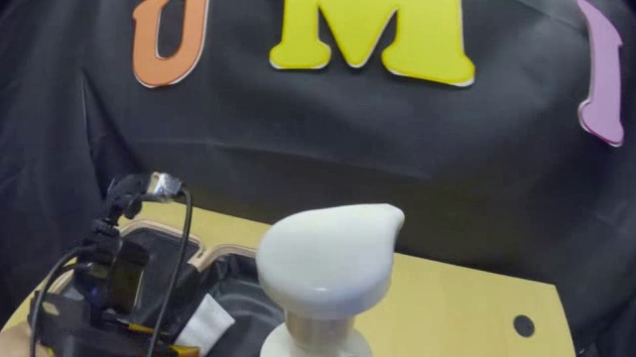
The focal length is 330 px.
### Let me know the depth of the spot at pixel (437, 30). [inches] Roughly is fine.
19 in.

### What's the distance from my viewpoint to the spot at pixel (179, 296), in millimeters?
389 mm.

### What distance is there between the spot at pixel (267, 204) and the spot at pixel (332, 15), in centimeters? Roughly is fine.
44 cm.

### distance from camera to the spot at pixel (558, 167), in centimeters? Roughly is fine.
51 cm.

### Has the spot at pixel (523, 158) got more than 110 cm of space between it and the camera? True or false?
False.

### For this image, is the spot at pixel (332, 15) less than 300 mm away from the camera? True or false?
False.

